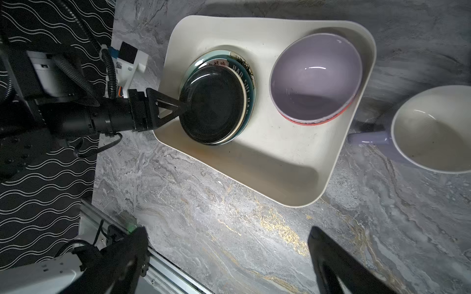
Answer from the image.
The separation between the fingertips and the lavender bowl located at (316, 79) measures 268 mm.
